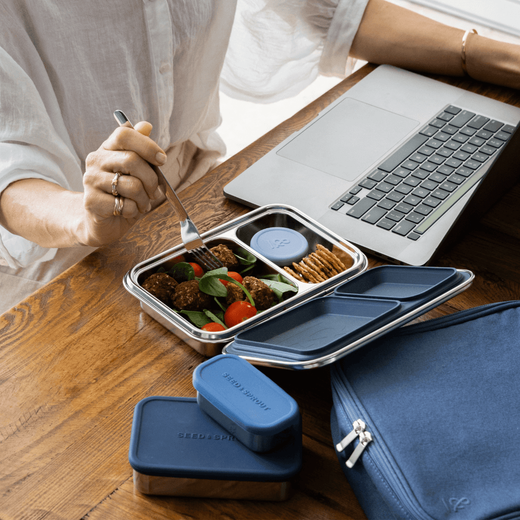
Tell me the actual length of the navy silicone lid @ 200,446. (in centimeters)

13.3 centimeters

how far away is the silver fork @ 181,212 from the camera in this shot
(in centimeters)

82.6 centimeters

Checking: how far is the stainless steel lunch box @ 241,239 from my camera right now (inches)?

35.0 inches

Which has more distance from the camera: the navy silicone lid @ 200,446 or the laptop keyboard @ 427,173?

The laptop keyboard

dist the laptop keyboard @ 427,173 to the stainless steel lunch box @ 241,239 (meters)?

0.240 meters

